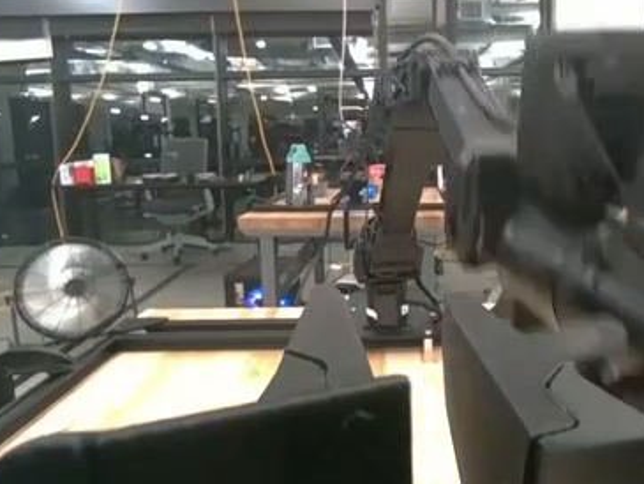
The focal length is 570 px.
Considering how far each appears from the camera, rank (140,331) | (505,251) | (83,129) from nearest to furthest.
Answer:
1. (505,251)
2. (140,331)
3. (83,129)

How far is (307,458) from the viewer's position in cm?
5.2

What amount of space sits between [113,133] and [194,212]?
1084 millimetres

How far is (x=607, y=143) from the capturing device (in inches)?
8.25

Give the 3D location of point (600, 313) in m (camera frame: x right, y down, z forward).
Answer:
(0.099, 0.026, 0.192)

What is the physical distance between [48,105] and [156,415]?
4686mm

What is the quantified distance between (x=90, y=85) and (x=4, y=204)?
3.761 feet

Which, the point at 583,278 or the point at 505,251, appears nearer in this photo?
the point at 583,278

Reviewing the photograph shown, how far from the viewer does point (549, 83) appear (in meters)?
0.214

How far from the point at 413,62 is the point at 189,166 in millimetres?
3907

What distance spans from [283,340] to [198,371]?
119mm

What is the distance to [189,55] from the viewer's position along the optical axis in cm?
457.6

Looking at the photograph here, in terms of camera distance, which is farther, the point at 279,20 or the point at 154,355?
the point at 279,20

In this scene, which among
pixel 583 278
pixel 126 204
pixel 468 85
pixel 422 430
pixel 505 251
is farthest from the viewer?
pixel 126 204

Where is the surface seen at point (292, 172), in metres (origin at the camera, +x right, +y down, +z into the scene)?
(-0.109, -0.272, 2.254)

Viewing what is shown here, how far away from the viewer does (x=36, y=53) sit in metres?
4.691

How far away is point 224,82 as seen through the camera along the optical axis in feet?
14.846

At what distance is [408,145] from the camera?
557 mm

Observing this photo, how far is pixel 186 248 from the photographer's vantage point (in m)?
4.258

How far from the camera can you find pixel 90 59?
465.2 centimetres

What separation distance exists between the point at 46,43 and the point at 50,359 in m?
4.679

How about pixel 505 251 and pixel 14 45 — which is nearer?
pixel 505 251

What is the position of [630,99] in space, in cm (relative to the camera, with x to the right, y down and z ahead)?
(12.0, -5.5, 20.7)
